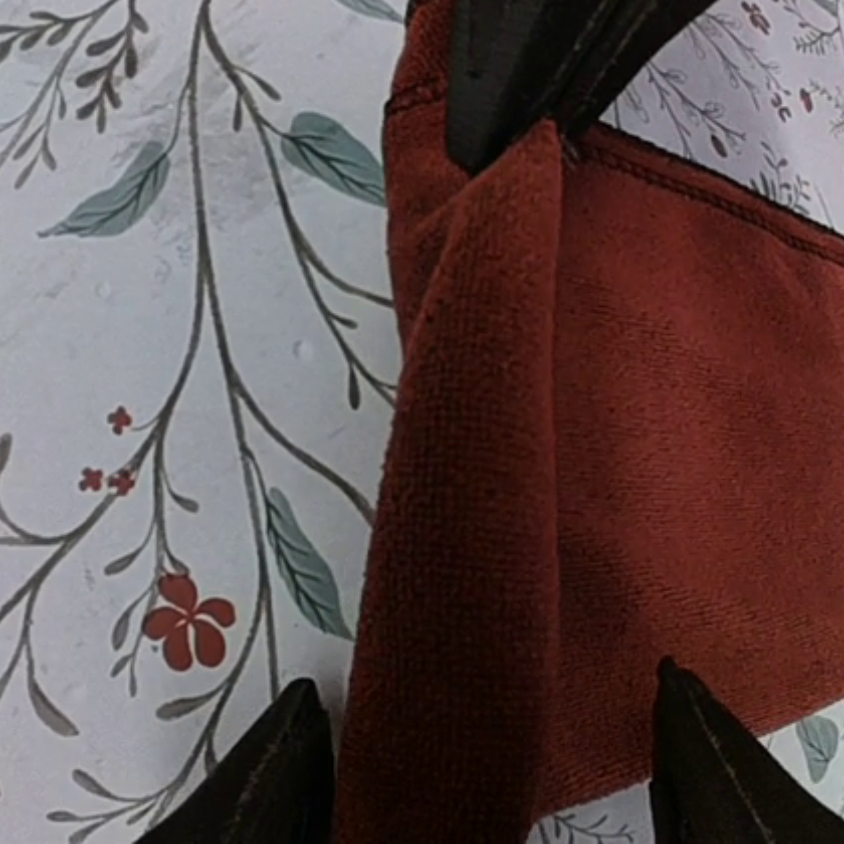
<question>The red towel at (696, 433) relative to the end effector axis, up/down, as seen from the wrist camera?</question>
<answer>Offset is 1.1 cm up.</answer>
<question>How far does the red towel at (696, 433) lie from the point of view of this shot?</question>
<answer>The camera is 14.5 cm from the red towel at (696, 433).</answer>
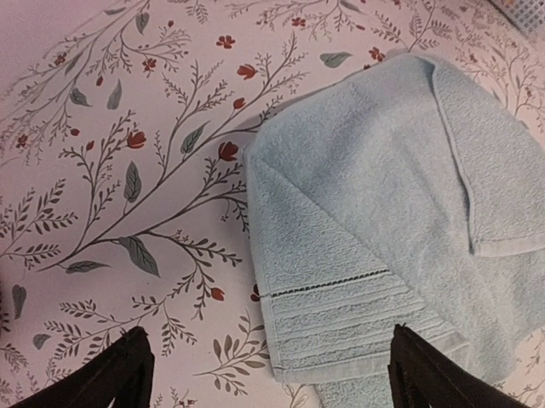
<question>The pale blue towel at (396, 184) relative to the end effector axis, up/down, as seen from the wrist camera?</question>
<answer>Offset is 0.6 cm up.</answer>
<question>How far does the pale blue towel at (396, 184) lie from the point of view of this shot?</question>
<answer>The camera is 21.4 cm from the pale blue towel at (396, 184).</answer>
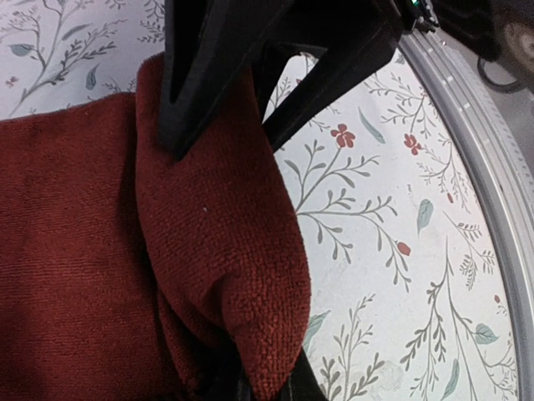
<question>The maroon towel at (142, 259) relative to the end effector axis, up/down, as seen from the wrist camera?</question>
<answer>Offset is 2.1 cm up.</answer>
<question>How far does the maroon towel at (142, 259) lie from the point of view of this shot?</question>
<answer>The camera is 10.2 cm from the maroon towel at (142, 259).</answer>
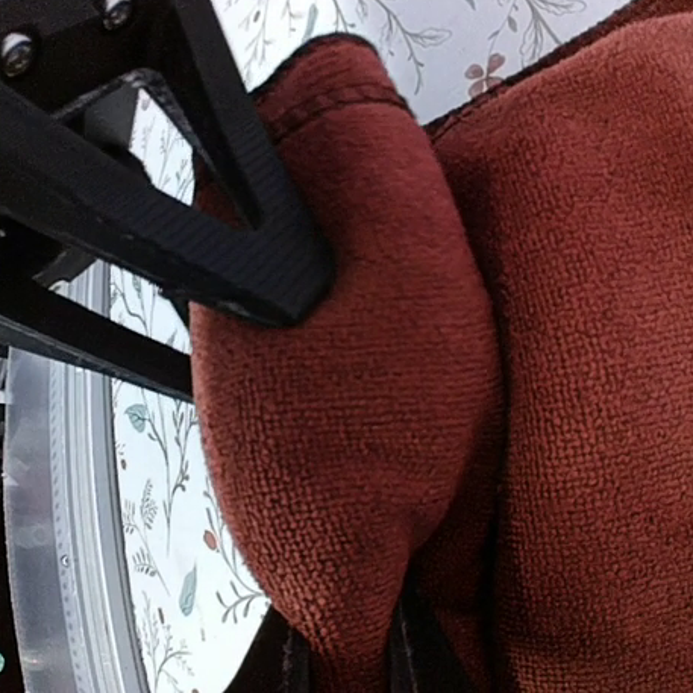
<question>The towel at (545, 411) relative to the end effector axis, up/down, as seen from the wrist camera?</question>
<answer>Offset is 4.0 cm up.</answer>
<question>How far does the towel at (545, 411) lie from the point of view of this shot?</question>
<answer>The camera is 8.0 cm from the towel at (545, 411).</answer>
